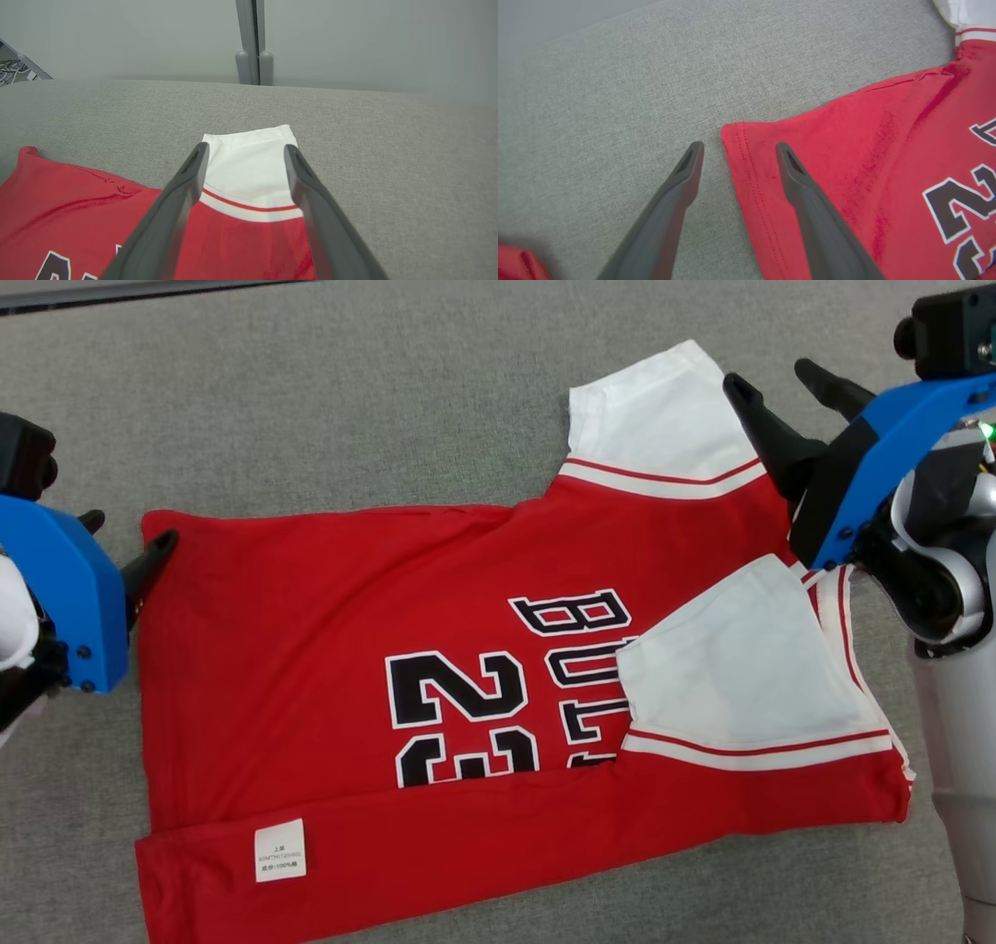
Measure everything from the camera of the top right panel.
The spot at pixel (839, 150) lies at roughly 148 mm from the camera.
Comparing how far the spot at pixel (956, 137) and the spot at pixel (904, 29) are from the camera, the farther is the spot at pixel (904, 29).
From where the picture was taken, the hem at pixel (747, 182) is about 141 mm away.
